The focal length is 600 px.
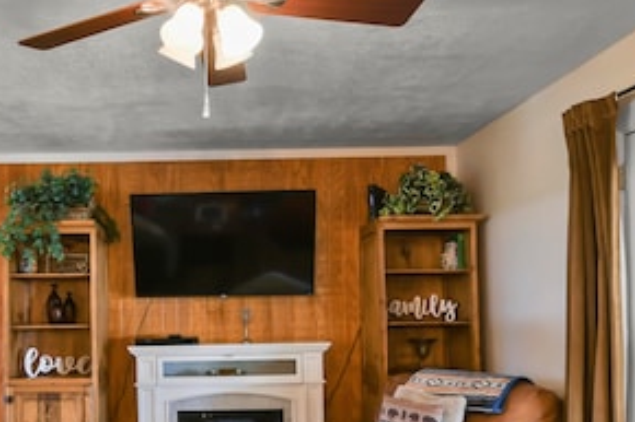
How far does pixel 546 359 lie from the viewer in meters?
3.44

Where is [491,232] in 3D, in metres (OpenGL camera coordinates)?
(1.08, -0.18, -4.17)

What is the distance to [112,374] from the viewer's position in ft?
13.3

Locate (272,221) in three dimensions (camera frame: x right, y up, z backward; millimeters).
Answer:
(-340, -94, -4298)

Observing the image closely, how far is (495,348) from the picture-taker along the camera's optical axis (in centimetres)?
402

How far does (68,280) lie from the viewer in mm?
4039

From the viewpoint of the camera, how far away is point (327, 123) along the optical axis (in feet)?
13.0

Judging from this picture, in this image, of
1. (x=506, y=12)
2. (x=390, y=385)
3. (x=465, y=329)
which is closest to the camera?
(x=506, y=12)

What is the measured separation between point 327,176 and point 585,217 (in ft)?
6.41

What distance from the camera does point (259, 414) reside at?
3.93 metres

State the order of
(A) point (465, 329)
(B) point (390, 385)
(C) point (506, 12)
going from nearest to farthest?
(C) point (506, 12) → (B) point (390, 385) → (A) point (465, 329)

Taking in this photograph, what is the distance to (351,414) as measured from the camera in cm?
430

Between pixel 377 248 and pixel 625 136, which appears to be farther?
pixel 377 248

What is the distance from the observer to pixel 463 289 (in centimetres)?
443

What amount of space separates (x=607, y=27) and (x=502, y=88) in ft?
2.35

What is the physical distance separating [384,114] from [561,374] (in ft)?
5.80

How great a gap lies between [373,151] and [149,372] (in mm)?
2257

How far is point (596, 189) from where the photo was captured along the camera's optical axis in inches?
115

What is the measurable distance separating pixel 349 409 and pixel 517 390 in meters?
1.49

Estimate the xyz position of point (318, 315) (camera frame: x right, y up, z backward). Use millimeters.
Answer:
(-10, -778, -4375)

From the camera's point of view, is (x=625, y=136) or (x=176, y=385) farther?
(x=176, y=385)

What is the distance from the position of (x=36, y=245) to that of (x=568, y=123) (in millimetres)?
3048

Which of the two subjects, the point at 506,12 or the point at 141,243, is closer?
the point at 506,12
